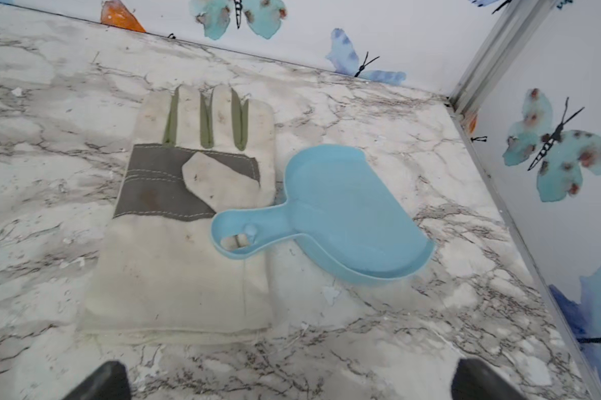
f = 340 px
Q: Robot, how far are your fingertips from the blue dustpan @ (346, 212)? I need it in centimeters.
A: 22.7 cm
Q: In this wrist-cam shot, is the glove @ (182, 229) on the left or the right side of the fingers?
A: left
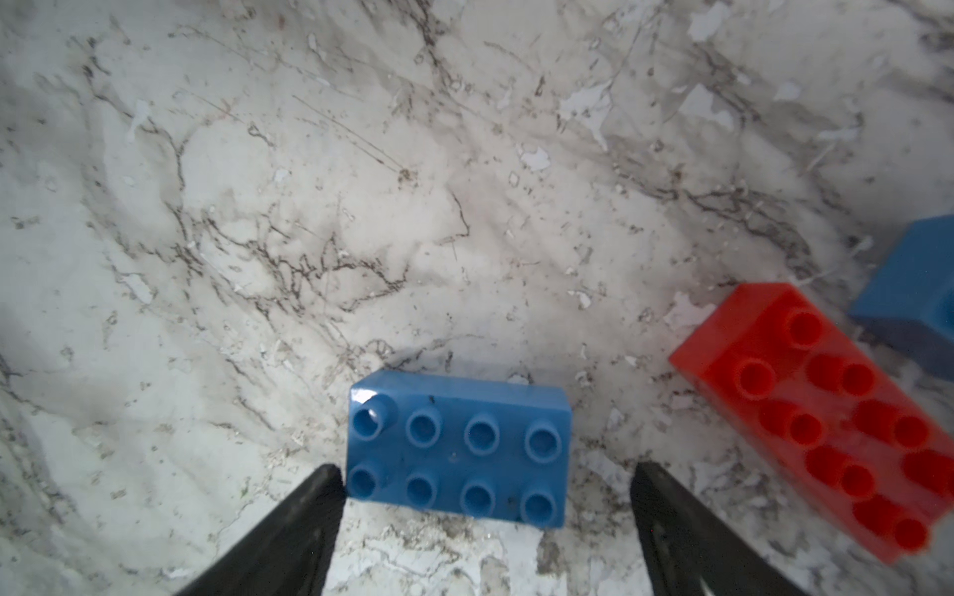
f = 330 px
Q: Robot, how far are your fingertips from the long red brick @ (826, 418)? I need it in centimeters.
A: 9.2 cm
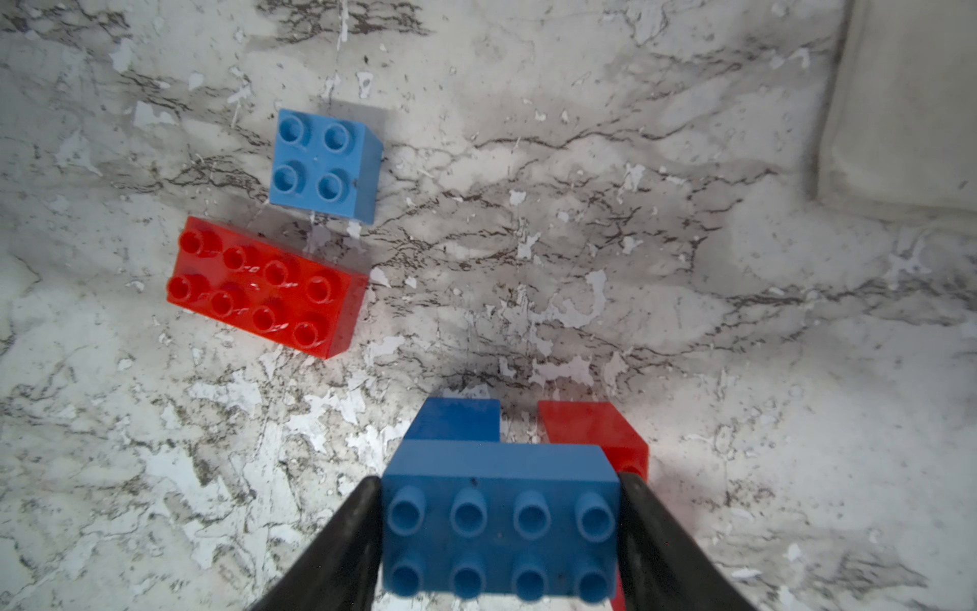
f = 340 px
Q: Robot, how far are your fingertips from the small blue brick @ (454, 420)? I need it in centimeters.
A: 3.4 cm
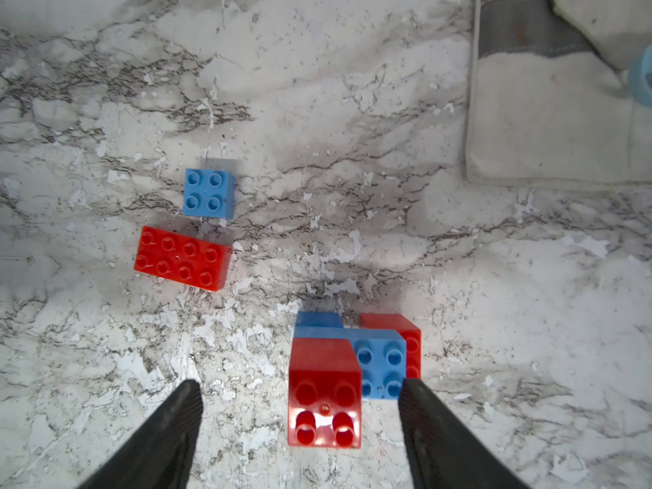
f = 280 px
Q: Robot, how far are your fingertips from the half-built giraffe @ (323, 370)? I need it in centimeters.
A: 2.7 cm
